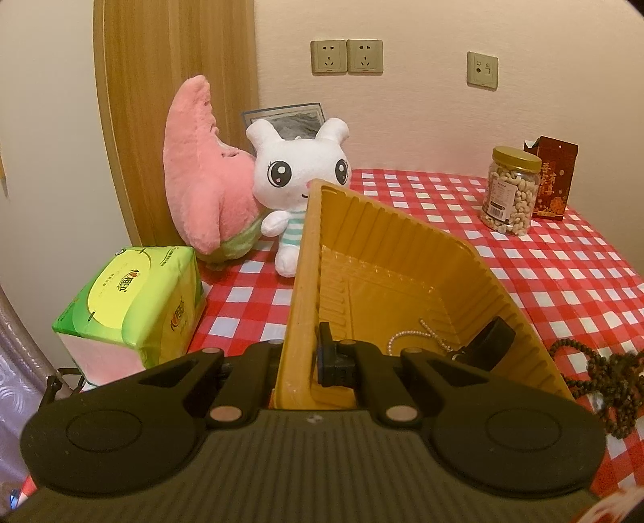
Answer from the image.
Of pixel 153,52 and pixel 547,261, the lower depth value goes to pixel 153,52.
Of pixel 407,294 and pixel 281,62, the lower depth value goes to pixel 407,294.
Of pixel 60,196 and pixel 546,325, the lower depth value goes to pixel 546,325.
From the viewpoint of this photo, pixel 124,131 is 0.28 m away.
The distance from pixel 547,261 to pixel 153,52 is 0.65 m.
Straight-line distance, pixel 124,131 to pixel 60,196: 0.16 m.
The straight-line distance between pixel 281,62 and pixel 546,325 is 0.76 m.
